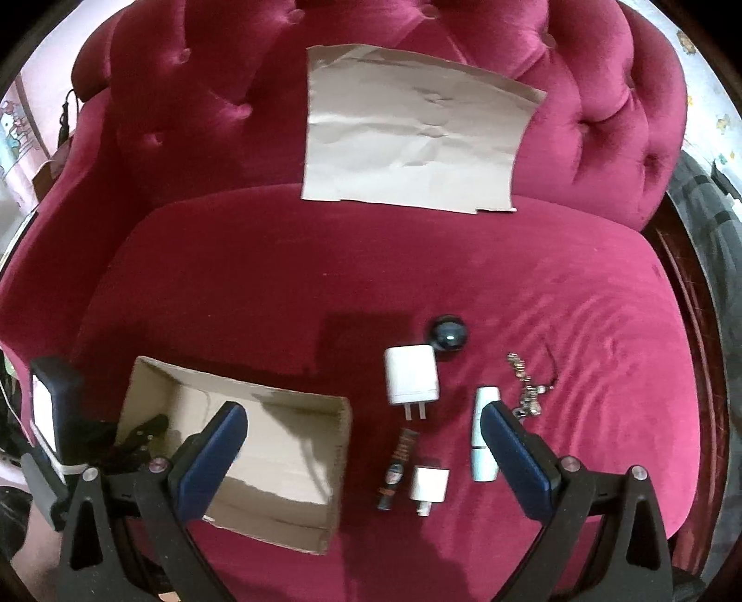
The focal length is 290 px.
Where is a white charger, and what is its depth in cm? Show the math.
Pixel: (411, 380)
Edge pixels: (386, 384), (438, 380)
Apparent span = sqrt((438 - 386)^2 + (384 - 380)^2) = 52 px
Actual span ≈ 4.6 cm
Depth = focal length * actual span / apparent span = 290 * 4.6 / 52 = 25.7 cm
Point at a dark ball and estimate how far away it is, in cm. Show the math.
Pixel: (448, 335)
Edge pixels: (428, 334), (468, 334)
Apparent span = 468 - 428 = 40 px
Actual span ≈ 3.7 cm
Depth = focal length * actual span / apparent span = 290 * 3.7 / 40 = 26.8 cm
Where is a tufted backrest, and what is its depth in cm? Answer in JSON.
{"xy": [209, 116], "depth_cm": 31.3}
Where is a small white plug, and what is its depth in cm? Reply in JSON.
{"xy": [429, 486], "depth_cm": 20.4}
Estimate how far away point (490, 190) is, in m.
0.365
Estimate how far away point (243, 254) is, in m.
0.341
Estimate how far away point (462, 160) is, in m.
0.354
